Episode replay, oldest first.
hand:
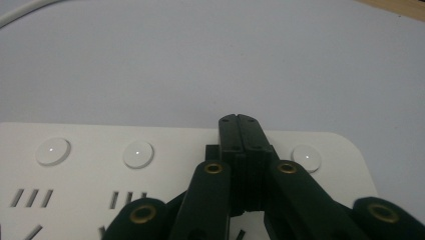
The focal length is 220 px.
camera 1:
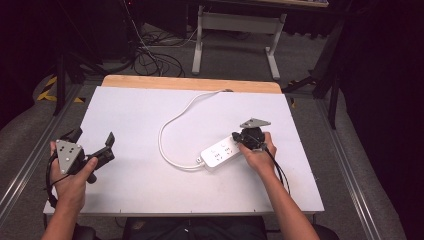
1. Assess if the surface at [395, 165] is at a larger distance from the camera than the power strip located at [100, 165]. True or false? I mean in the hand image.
True.
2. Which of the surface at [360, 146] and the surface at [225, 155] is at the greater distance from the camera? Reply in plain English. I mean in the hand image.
For the surface at [360, 146] versus the surface at [225, 155], the deeper object is the surface at [360, 146].
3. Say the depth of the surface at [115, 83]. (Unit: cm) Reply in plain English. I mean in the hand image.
Measured from the camera, the surface at [115, 83] is 17.5cm away.
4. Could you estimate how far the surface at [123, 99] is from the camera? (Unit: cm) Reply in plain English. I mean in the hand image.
The distance from the camera to the surface at [123, 99] is 16.7cm.
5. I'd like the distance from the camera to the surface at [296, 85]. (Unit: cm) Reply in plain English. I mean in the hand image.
The z-distance from the camera to the surface at [296, 85] is 18.3cm.
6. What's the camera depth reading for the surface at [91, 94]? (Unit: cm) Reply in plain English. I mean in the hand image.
The distance from the camera to the surface at [91, 94] is 16.8cm.
